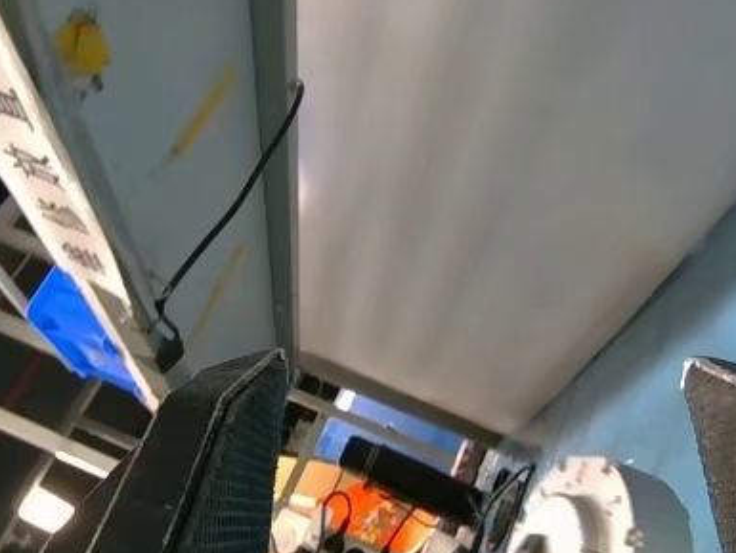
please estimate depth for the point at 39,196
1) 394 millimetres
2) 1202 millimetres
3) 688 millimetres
1

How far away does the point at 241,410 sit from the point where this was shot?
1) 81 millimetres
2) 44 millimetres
1

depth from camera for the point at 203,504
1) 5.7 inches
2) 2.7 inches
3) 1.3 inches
2

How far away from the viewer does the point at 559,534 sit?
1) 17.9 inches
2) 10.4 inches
2

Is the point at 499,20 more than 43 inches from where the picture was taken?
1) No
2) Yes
1

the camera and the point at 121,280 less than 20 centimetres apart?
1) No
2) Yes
1

